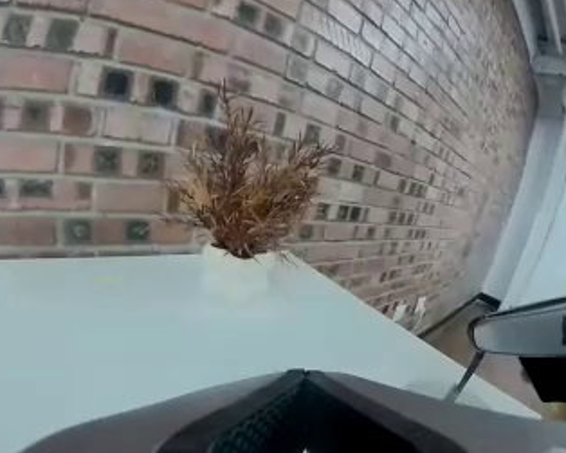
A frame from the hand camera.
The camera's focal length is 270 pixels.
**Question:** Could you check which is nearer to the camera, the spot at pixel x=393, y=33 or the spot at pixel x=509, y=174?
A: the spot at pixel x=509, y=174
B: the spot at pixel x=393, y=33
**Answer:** B

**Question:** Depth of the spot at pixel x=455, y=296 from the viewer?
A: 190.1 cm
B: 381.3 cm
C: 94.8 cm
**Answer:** A

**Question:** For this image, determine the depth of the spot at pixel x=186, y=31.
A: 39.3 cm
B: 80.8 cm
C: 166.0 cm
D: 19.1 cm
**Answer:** A

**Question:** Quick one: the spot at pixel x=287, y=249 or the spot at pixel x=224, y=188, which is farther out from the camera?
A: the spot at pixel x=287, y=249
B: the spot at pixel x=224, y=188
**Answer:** A

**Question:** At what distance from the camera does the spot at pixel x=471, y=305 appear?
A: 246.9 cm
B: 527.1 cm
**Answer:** A

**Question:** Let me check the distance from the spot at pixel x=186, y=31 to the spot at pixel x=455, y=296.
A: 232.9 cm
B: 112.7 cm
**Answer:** A

